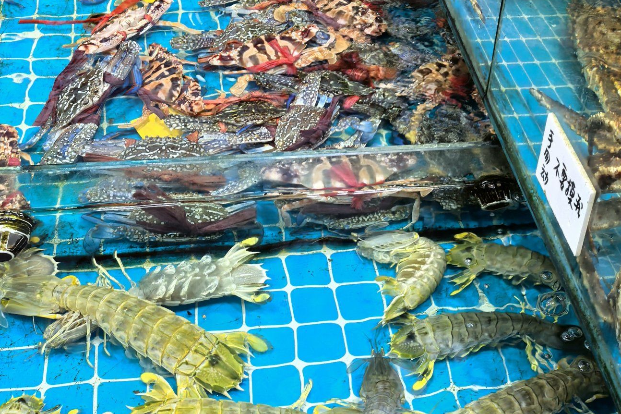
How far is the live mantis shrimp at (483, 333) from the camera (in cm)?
105.4
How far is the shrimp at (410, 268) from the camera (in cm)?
109.1
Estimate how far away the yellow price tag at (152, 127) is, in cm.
131.6
